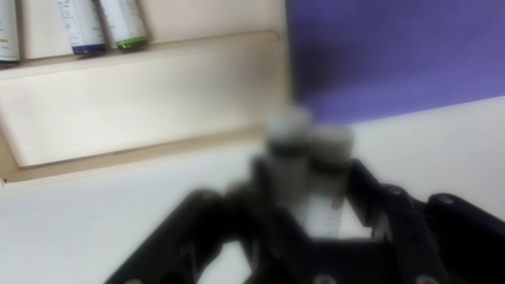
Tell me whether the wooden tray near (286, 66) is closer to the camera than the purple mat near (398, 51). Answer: Yes.
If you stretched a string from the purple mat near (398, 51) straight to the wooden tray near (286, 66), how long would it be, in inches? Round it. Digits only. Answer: 5
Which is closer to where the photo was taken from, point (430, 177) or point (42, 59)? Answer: point (42, 59)
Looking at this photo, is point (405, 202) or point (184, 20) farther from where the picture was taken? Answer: point (184, 20)
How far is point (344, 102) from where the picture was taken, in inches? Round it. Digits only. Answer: 12
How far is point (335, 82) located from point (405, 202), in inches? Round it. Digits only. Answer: 7
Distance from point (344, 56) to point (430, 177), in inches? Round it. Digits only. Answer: 8
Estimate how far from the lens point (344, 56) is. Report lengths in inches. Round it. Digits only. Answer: 11
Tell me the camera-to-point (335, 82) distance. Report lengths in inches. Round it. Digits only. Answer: 11
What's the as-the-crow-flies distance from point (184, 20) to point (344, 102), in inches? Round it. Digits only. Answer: 7
